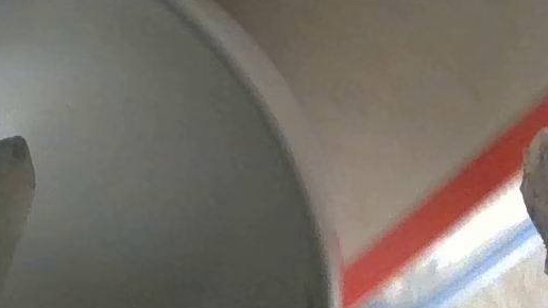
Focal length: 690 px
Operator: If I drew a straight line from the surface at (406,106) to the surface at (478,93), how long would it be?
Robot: 1.5 cm
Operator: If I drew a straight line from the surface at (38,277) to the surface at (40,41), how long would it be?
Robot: 5.6 cm
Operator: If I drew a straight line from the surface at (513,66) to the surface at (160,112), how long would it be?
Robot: 7.1 cm
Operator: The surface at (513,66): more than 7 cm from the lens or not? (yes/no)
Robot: Yes
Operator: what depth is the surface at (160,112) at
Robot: 13.6 cm
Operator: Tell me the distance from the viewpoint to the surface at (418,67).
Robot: 14.5 cm
